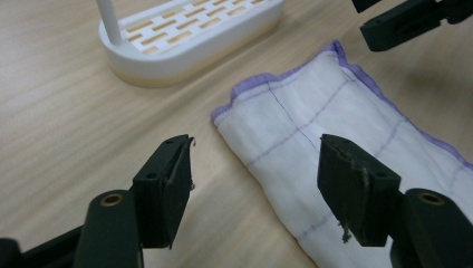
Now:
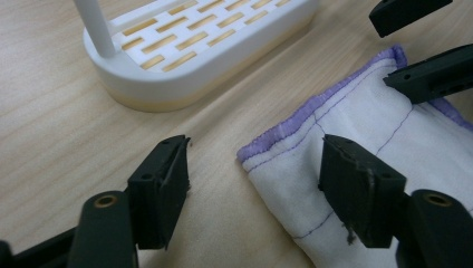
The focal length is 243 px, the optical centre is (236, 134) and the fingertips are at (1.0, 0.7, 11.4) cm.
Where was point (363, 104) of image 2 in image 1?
[308, 83]
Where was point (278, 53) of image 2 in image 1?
[247, 48]
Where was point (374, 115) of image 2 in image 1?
[314, 90]
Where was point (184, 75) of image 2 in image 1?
[172, 57]
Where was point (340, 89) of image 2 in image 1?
[292, 74]
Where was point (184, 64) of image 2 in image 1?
[172, 50]
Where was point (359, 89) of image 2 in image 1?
[307, 74]
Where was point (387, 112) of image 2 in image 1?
[324, 87]
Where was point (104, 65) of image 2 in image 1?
[113, 49]
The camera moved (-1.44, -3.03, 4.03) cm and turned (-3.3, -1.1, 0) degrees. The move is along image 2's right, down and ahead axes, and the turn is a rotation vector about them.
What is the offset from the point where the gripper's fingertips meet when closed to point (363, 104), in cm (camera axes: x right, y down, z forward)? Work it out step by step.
Match in image 1: (308, 83)
Lens distortion: small
Corrected for the turn = (308, 83) rotated by (3.3, 1.1, 0) degrees = (314, 68)
Parallax in x = 314 − 363 = -49 px
Pixels from centre = 314 − 236 = 78 px
Depth = (focal length × move right − pixels from centre × move ahead) / parallax = (243 × (-1.44) − 78 × 4.03) / (-49) = (-349.92 − 314.34) / (-49) = -664.26 / (-49) = 13.6 cm
Right of the camera = (x − centre x) × depth / focal length = (363 − 236) × 13.6 / 243 = 7.1 cm
Down from the camera = (y − centre y) × depth / focal length = (104 − 134) × 13.6 / 243 = -1.7 cm
Offset = (right, down, depth) − fingertips = (7.1, -1.7, 13.6) − (1.0, 0.7, 11.4) = (6.1, -2.4, 2.2) cm
Would the fingertips close on that exact spot? no
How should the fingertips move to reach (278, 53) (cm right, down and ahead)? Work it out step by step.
Match in image 1: (247, 48)
Lens distortion: small
Corrected for the turn = (247, 48) rotated by (3.3, 1.1, 0) degrees = (252, 32)
Parallax in x = 252 − 278 = -26 px
Pixels from centre = 252 − 236 = 16 px
Depth = (focal length × move right − pixels from centre × move ahead) / parallax = (243 × (-1.44) − 16 × 4.03) / (-26) = (-349.92 − 64.48) / (-26) = -414.4 / (-26) = 15.9 cm
Right of the camera = (x − centre x) × depth / focal length = (278 − 236) × 15.9 / 243 = 2.7 cm
Down from the camera = (y − centre y) × depth / focal length = (53 − 134) × 15.9 / 243 = -5.3 cm
Offset = (right, down, depth) − fingertips = (2.7, -5.3, 15.9) − (1.0, 0.7, 11.4) = (1.7, -6.0, 4.5) cm
Would the fingertips close on that exact spot? no
